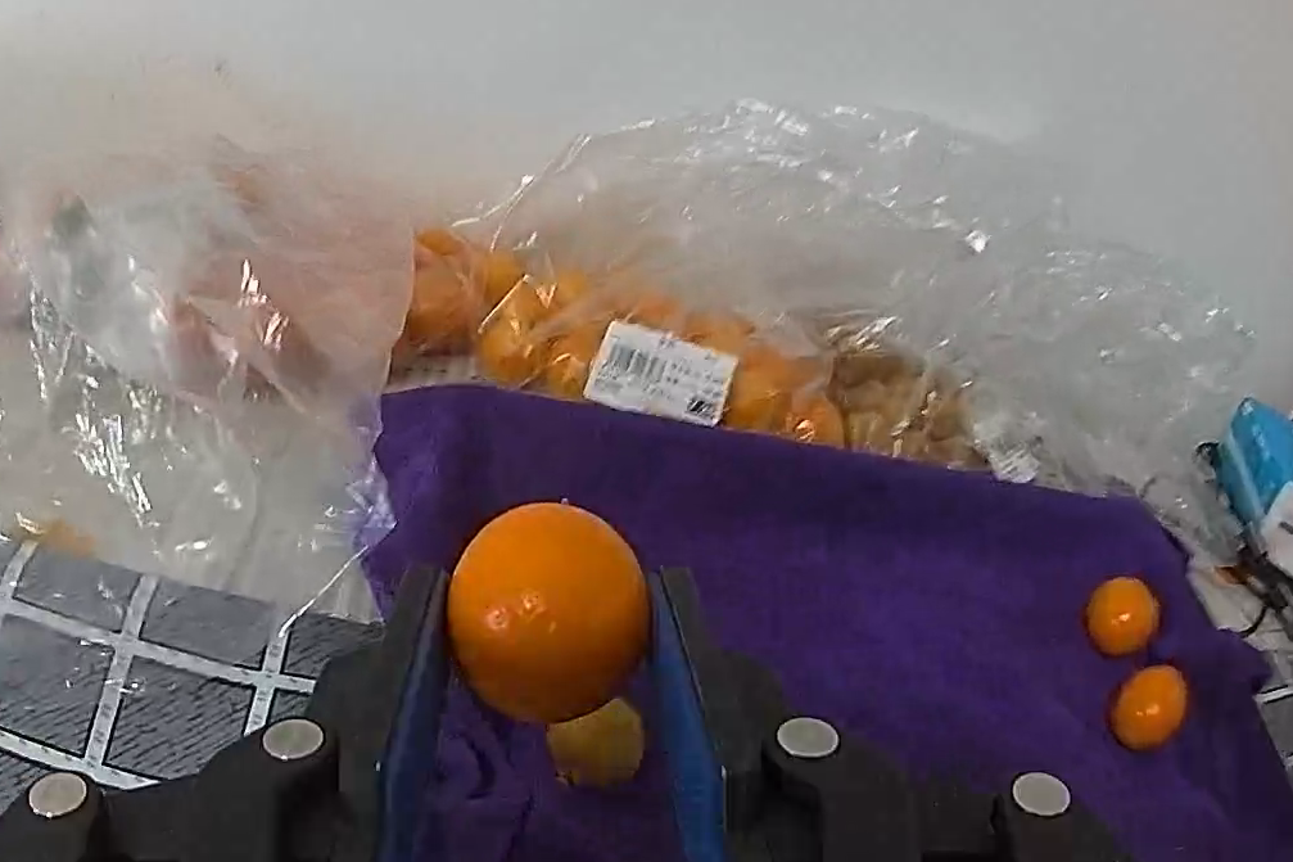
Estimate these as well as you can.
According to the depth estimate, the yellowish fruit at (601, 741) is 7.3 in from the camera.
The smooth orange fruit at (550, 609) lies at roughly 4.0 in from the camera.
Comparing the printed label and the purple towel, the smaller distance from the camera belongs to the purple towel.
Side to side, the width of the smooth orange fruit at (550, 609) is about 1.1 in.
